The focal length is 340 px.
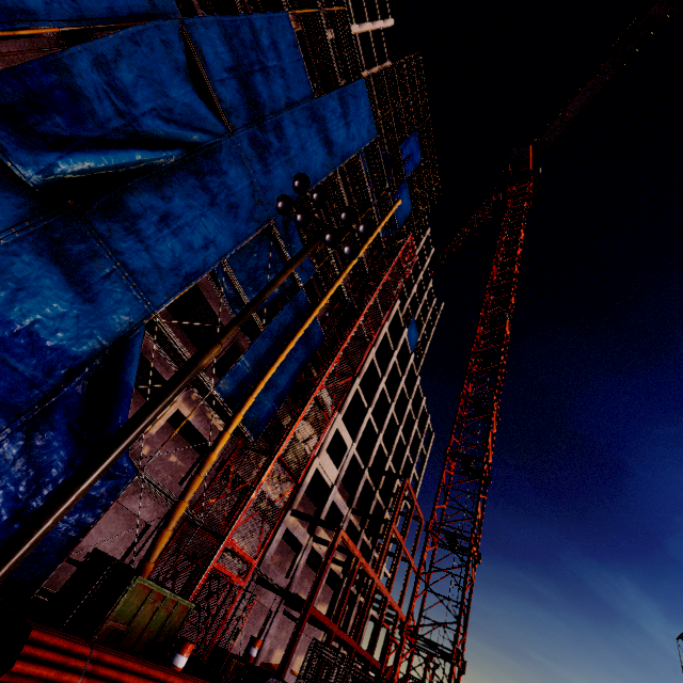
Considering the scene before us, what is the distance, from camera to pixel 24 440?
9.41m

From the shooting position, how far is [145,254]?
39.6ft

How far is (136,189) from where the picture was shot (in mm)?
11734

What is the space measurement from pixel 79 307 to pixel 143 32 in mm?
9614

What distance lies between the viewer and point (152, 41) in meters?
11.8

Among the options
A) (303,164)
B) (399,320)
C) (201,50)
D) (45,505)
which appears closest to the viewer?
(45,505)

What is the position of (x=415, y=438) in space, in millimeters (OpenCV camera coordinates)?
(10160, 13230, 46781)

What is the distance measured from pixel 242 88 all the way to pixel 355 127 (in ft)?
37.1

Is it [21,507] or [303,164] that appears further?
[303,164]

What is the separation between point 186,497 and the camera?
12.6m

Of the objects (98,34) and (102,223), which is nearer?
(102,223)

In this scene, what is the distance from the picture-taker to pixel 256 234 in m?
17.2

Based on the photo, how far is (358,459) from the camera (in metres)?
31.0

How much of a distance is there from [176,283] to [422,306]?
174 ft

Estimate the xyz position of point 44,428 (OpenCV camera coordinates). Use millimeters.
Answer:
(-8465, 2477, 9727)

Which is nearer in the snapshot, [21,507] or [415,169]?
[21,507]

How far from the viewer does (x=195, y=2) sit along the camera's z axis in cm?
1574

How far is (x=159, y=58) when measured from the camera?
39.5 feet

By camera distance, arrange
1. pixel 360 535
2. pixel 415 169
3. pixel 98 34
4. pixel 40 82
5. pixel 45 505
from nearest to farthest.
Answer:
pixel 45 505 → pixel 40 82 → pixel 98 34 → pixel 360 535 → pixel 415 169

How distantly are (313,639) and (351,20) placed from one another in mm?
51199

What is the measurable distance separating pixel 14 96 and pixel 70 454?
31.9 ft

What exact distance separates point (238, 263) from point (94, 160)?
6.77m

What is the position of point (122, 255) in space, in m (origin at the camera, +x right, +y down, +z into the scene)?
(-7.33, -2.87, 11.41)
